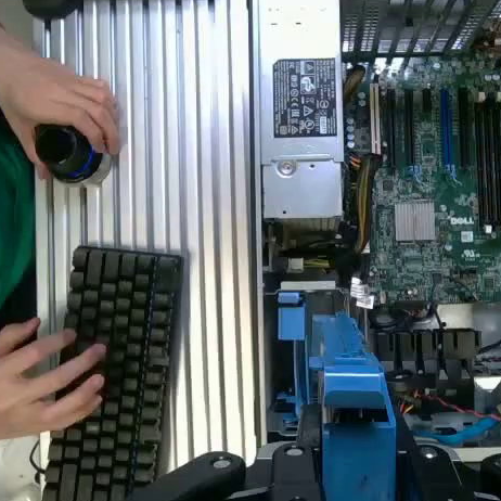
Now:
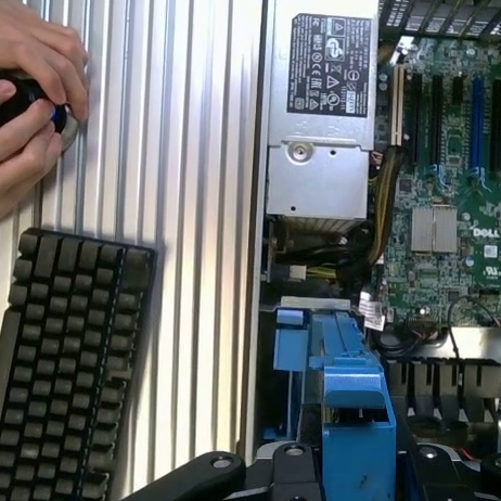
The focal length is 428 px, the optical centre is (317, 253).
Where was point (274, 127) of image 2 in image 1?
[265, 150]
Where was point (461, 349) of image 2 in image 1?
[448, 323]
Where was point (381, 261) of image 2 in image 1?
[367, 251]
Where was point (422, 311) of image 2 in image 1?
[410, 292]
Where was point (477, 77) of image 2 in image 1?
[444, 87]
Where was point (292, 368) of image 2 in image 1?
[295, 337]
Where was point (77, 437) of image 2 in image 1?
[129, 414]
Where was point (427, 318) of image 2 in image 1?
[415, 298]
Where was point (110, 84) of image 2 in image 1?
[135, 121]
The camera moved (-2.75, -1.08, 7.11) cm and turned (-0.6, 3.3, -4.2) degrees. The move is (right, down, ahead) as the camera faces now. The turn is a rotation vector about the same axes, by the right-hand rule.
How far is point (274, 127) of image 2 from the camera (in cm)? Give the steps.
Match in image 1: (265, 150)
Lens distortion: small
With the camera's turn undone = (265, 150) rotated by (0.6, -3.3, 4.2) degrees = (248, 140)
Disparity in x = 248 - 274 = -26 px
Pixels from centre = 248 - 317 = -69 px
Depth = (focal length * move right - pixels from centre * move ahead) / disparity = (428 * (-2.75) - (-69) * 7.11) / (-26) = (-1177 - (-490.59)) / (-26) = -686.41 / (-26) = 26.4 cm
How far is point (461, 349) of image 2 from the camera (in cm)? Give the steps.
Match in image 1: (448, 323)
Lens distortion: small
With the camera's turn undone = (448, 323) rotated by (0.6, -3.3, 4.2) degrees = (416, 326)
Disparity in x = 416 - 461 = -45 px
Pixels from centre = 416 - 317 = 99 px
Depth = (focal length * move right - pixels from centre * move ahead) / disparity = (428 * (-2.75) - 99 * 7.11) / (-45) = (-1177 - 703.89) / (-45) = -1880.89 / (-45) = 41.8 cm
